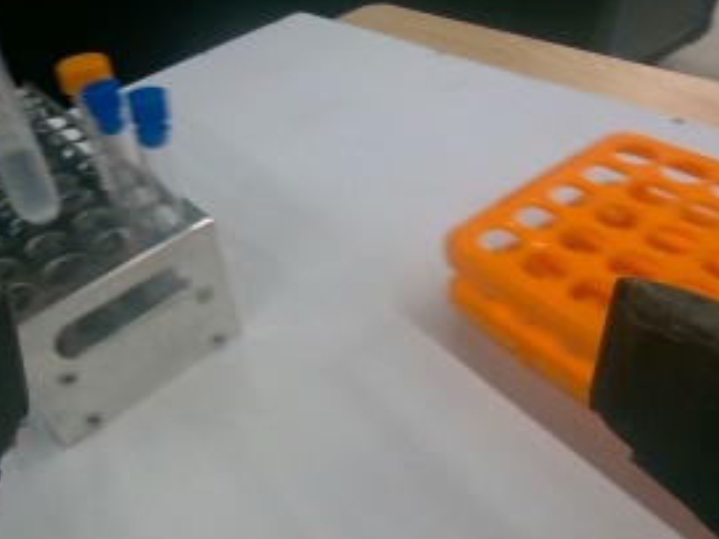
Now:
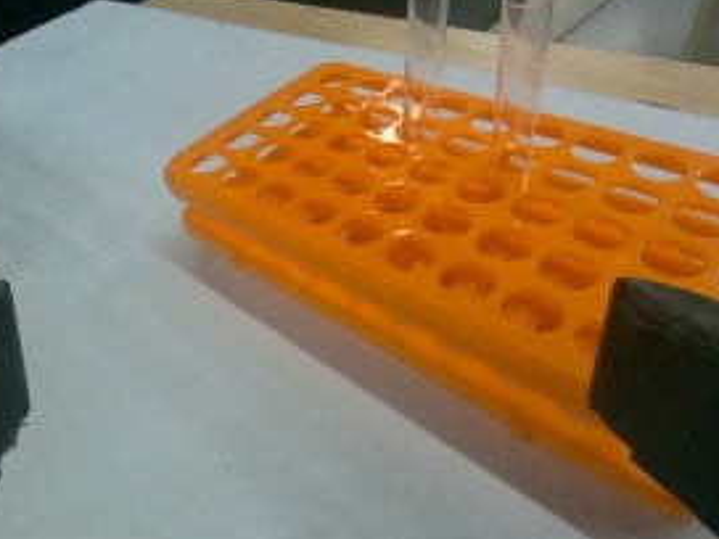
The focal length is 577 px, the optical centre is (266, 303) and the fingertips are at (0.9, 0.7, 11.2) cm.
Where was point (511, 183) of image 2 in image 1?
out of view
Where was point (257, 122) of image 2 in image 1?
[545, 196]
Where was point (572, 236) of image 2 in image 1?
out of view
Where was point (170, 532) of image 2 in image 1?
out of view
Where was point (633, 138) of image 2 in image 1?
out of view
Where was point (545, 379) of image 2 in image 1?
out of view
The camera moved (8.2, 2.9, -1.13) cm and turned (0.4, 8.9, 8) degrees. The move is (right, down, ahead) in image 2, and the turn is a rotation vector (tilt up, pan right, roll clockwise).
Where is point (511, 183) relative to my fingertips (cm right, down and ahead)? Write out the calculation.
In image 1: out of view, so can't triangulate
Estimated depth ≈ 21.8 cm
Right of the camera = (x − centre x) × depth ÷ focal length = (511 − 266) × 21.8 ÷ 577 = 9.3 cm
Down from the camera = (y − centre y) × depth ÷ focal length = (183 − 303) × 21.8 ÷ 577 = -4.5 cm
From the fingertips = (right, down, depth) − fingertips = (9.3, -4.5, 21.8) − (0.9, 0.7, 11.2) = (8.4, -5.2, 10.6) cm
Between the fingers? no
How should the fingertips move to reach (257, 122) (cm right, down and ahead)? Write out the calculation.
In image 1: (545, 196)
Lens distortion: small
Without the rotation = (545, 196) rotated by (-0.4, -8.9, -8) degrees = (425, 177)
Parallax in x = 425 − 257 = 168 px
Pixels from centre = 425 − 266 = 159 px
Depth = (focal length × move right − pixels from centre × move ahead) ÷ parallax = (577 × 8.2 − 159 × (-1.13)) ÷ 168 = (4731.4 − (-179.67)) ÷ 168 = 4911.07 ÷ 168 = 29.2 cm
Right of the camera = (x − centre x) × depth ÷ focal length = (257 − 266) × 29.2 ÷ 577 = -0.5 cm
Down from the camera = (y − centre y) × depth ÷ focal length = (122 − 303) × 29.2 ÷ 577 = -9.2 cm
From the fingertips = (right, down, depth) − fingertips = (-0.5, -9.2, 29.2) − (0.9, 0.7, 11.2) = (-1.4, -9.9, 18.0) cm
Between the fingers? no
